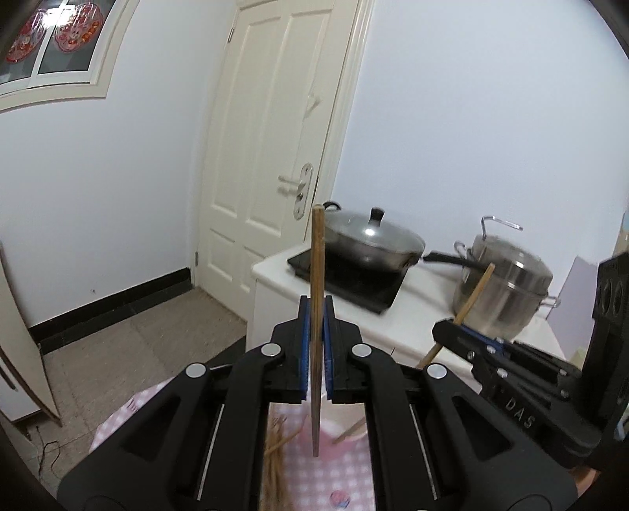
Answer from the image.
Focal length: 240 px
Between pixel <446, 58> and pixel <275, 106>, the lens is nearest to pixel <446, 58>.
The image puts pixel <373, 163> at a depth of 882mm.
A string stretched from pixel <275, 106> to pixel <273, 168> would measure 312mm.
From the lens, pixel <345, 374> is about 71mm away.
